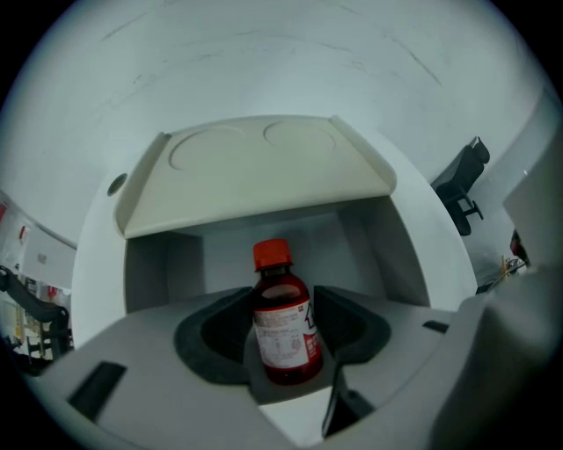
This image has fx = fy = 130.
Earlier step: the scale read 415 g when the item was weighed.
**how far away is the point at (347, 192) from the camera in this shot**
88mm

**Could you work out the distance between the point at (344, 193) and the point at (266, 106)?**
283mm

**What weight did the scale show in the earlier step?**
415 g

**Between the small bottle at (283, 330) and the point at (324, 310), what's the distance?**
30mm

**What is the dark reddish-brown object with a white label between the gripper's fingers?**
A small bottle

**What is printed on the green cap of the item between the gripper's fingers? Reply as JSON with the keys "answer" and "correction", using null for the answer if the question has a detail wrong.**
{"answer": null, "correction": "The cap is orange-red, not green."}

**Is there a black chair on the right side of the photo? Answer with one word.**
Yes

